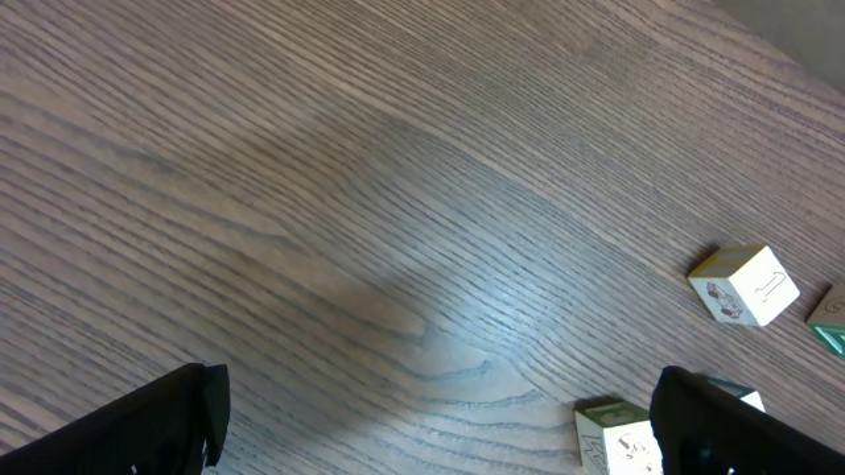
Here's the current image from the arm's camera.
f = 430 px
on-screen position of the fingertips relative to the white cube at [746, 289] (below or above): below
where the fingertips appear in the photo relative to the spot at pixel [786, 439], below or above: above
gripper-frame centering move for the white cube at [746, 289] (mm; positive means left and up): (-161, -44)
